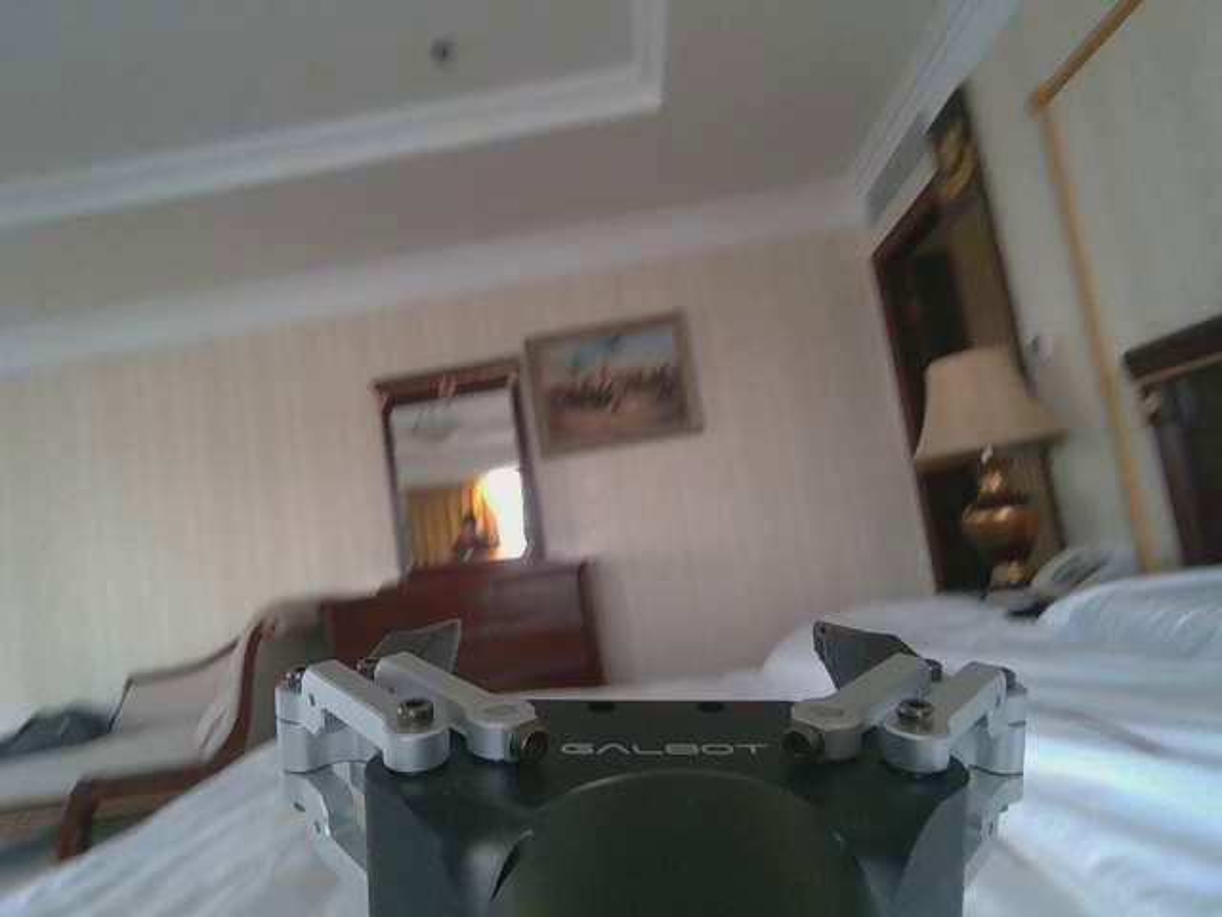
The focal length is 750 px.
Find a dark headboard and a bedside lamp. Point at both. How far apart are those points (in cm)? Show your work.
Dark headboard: at (1177, 367), depth ≈ 161.8 cm
Bedside lamp: at (982, 409), depth ≈ 214.3 cm
Difference in the image plane ≈ 17.0 cm
Depth difference = 214.3 - 161.8 = 52.5 cm
Straight-line distance = sqrt(difference in the image plane^2 + depth difference^2) = sqrt(17.0^2 + 52.5^2) = 55.2 cm
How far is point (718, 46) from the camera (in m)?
2.44
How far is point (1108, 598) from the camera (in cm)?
141.3
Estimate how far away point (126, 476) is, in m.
3.63
